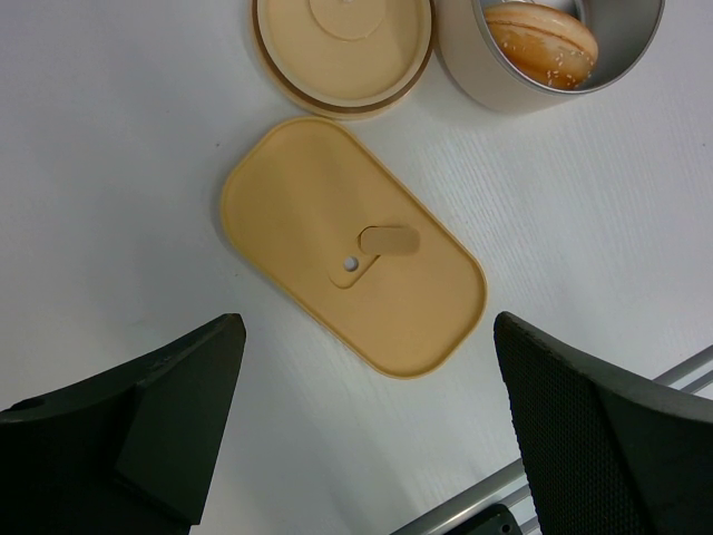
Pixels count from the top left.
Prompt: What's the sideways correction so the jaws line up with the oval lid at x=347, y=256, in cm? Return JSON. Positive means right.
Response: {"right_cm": -1.2}

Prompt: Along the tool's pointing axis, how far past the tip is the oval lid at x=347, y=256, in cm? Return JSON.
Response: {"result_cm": 10.8}

